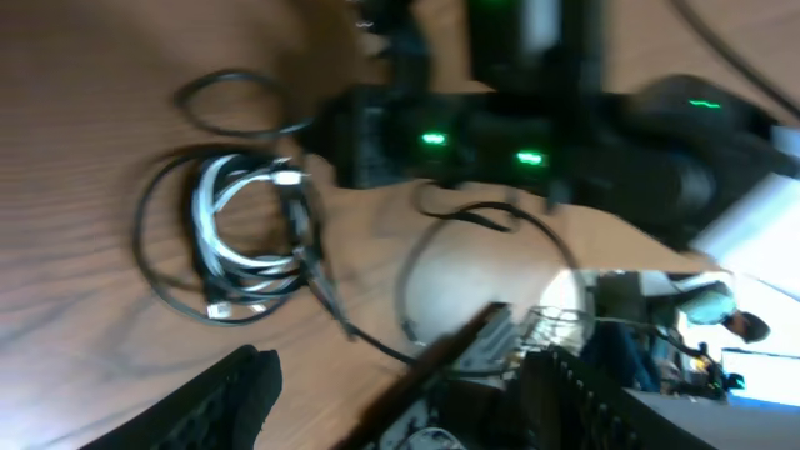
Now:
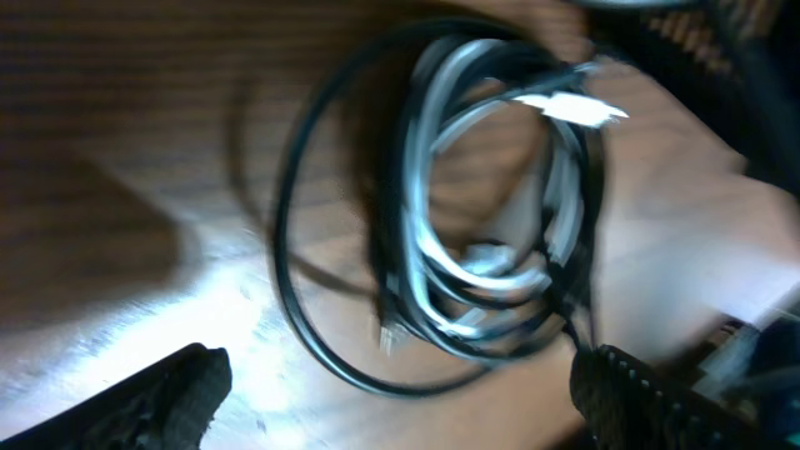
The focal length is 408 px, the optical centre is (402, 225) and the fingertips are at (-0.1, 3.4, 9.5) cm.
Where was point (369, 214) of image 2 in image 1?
[189, 243]
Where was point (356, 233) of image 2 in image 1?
[184, 255]
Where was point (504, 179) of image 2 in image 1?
[269, 221]
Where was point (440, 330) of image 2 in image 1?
[239, 295]
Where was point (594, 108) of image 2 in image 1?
[294, 178]
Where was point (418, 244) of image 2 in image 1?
[214, 249]
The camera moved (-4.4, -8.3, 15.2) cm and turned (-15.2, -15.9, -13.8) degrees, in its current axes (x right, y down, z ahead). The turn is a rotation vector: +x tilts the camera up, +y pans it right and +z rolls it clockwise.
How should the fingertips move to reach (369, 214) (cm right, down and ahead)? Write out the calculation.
In image 1: (189, 243)
Lens distortion: small
Without the rotation = (189, 243) rotated by (15.2, 15.9, 13.8) degrees = (327, 101)
Disparity in y = 101 - 214 = -113 px
Pixels from centre = 101 - 225 = -124 px
Depth = (focal length * move down - pixels from centre * move ahead) / disparity = (408 * (-8.3) - (-124) * 15.2) / (-113) = (-3386.4 - (-1884.8)) / (-113) = -1501.6 / (-113) = 13.3 cm
Right of the camera = (x - centre x) * depth / focal length = (369 - 402) * 13.3 / 408 = -1.1 cm
Down from the camera = (y - centre y) * depth / focal length = (214 - 225) * 13.3 / 408 = -0.4 cm
From the fingertips = (right, down, depth) - fingertips = (-1.1, -0.4, 13.3) - (-0.1, 3.4, 9.5) = (-1.0, -3.8, 3.8) cm
Between the fingers? no
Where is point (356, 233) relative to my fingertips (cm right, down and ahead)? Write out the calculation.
In image 1: (184, 255)
Lens distortion: small
Without the rotation = (184, 255) rotated by (15.2, 15.9, 13.8) degrees = (321, 112)
Disparity in y = 112 - 233 = -121 px
Pixels from centre = 112 - 225 = -113 px
Depth = (focal length * move down - pixels from centre * move ahead) / disparity = (408 * (-8.3) - (-113) * 15.2) / (-121) = (-3386.4 - (-1717.6)) / (-121) = -1668.8 / (-121) = 13.8 cm
Right of the camera = (x - centre x) * depth / focal length = (356 - 402) * 13.8 / 408 = -1.6 cm
Down from the camera = (y - centre y) * depth / focal length = (233 - 225) * 13.8 / 408 = 0.3 cm
From the fingertips = (right, down, depth) - fingertips = (-1.6, 0.3, 13.8) - (-0.1, 3.4, 9.5) = (-1.5, -3.1, 4.3) cm
Between the fingers? no
